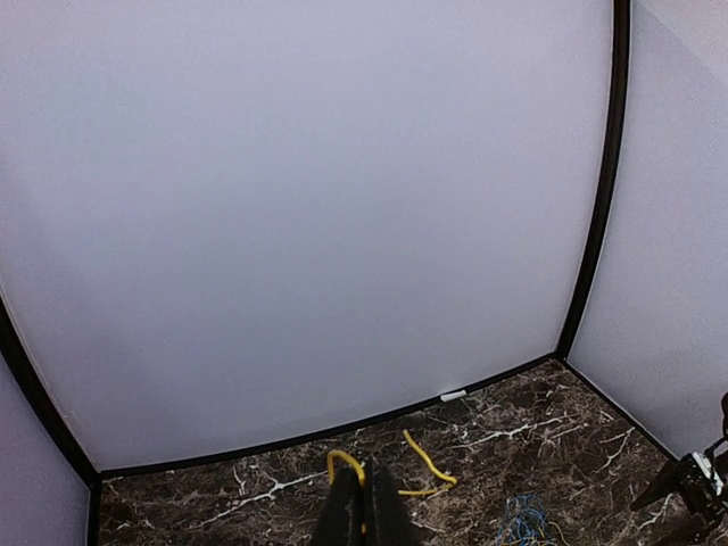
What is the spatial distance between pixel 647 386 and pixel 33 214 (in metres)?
1.228

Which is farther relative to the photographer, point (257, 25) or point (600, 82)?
point (600, 82)

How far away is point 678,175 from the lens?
586 millimetres

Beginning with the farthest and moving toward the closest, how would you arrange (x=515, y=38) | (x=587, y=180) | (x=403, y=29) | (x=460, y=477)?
(x=587, y=180) > (x=460, y=477) > (x=515, y=38) > (x=403, y=29)

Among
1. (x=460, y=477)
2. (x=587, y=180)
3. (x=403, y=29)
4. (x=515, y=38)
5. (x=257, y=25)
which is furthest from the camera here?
(x=587, y=180)

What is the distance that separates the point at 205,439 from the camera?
676 mm

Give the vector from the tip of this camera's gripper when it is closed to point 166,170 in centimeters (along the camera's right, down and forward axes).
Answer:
(-25.0, -19.2, 37.0)

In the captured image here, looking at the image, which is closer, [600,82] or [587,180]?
[600,82]

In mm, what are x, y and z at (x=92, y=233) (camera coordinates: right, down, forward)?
(-362, -56, 455)

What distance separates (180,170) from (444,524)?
679 millimetres

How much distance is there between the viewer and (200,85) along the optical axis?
431 millimetres

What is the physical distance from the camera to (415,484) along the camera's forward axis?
63.1cm

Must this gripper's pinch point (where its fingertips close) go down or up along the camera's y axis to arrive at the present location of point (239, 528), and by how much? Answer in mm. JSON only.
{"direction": "down", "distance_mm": 373}

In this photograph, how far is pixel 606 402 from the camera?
2.508ft

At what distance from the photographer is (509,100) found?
1.958ft

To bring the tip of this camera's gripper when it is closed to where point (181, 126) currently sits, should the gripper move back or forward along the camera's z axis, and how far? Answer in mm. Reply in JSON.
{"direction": "forward", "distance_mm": 353}

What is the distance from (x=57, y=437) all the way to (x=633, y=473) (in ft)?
3.648

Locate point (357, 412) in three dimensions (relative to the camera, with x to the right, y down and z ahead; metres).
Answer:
(0.007, 0.288, 0.785)

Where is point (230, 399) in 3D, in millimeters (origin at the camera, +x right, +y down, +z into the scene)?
(-224, 225, 656)

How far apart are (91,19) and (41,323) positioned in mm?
445

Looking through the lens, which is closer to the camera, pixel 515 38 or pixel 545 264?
pixel 515 38

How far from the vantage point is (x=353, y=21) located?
0.457 m

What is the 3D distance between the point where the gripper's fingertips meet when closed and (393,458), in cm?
66.5

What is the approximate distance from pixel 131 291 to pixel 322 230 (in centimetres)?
30.4

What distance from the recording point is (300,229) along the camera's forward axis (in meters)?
0.571

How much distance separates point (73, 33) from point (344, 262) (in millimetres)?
523

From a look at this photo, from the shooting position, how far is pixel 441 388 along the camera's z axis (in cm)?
85.2
